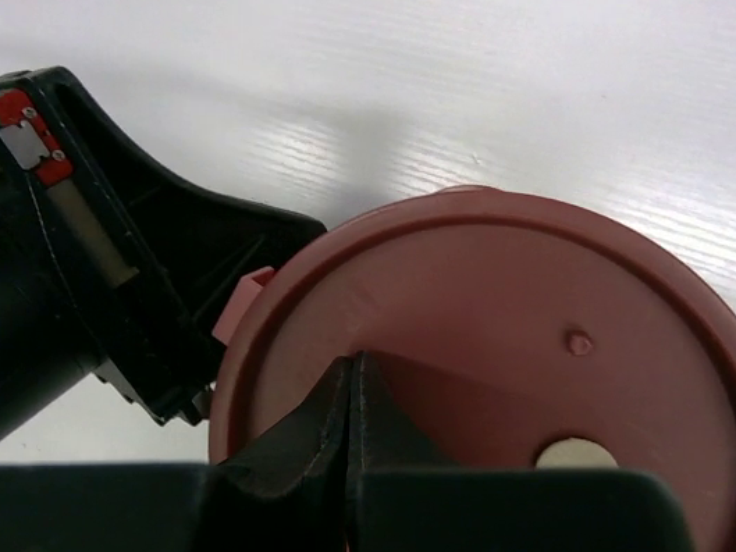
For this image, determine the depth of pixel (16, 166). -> 121 mm, roughly.
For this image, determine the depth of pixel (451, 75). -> 285 mm, roughly.
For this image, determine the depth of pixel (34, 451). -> 386 mm, roughly.
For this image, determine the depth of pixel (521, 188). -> 281 mm, roughly.
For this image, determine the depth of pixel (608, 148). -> 269 mm, roughly.
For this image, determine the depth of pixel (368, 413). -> 100 mm, roughly.
